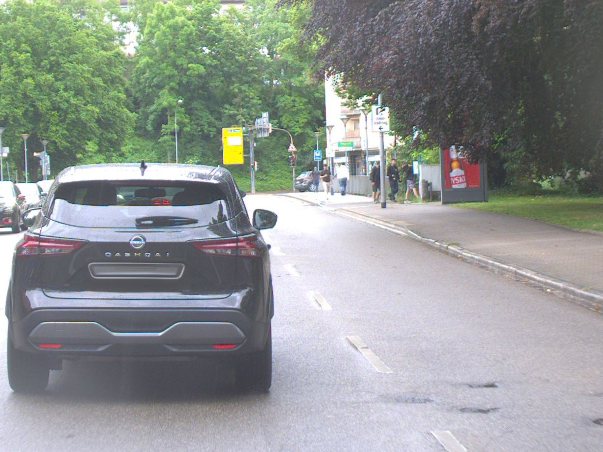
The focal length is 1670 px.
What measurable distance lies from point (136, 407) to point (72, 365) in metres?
0.54

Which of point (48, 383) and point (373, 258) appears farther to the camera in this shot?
point (373, 258)

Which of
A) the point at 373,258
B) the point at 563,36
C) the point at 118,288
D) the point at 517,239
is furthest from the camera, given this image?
the point at 563,36

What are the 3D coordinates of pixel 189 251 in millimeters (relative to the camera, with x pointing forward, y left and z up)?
(10581, 708, -161)

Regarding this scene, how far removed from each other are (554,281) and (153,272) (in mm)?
13548

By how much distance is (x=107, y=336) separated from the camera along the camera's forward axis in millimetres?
10478

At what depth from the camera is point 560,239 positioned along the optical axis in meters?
32.2

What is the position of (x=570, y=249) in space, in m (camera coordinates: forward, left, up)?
(28.87, -4.63, -0.40)

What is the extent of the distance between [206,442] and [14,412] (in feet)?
4.73

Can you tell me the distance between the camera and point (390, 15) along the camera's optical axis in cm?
3991

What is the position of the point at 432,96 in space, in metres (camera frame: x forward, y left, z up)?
(41.29, -3.23, 3.18)

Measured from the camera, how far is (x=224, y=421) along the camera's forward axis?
10467 mm

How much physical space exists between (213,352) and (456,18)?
2526cm

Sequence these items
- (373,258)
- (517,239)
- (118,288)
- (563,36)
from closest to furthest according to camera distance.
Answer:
(118,288), (373,258), (517,239), (563,36)

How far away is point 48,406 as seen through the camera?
10920 mm

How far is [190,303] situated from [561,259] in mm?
16809

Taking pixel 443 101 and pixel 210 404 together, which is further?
pixel 443 101

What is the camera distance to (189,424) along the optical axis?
10521 millimetres

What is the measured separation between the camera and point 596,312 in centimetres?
1894

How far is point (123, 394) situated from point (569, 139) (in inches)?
1565

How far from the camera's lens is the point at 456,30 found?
116ft

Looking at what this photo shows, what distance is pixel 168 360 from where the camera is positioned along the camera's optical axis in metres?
10.6

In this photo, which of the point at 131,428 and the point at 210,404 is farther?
the point at 210,404
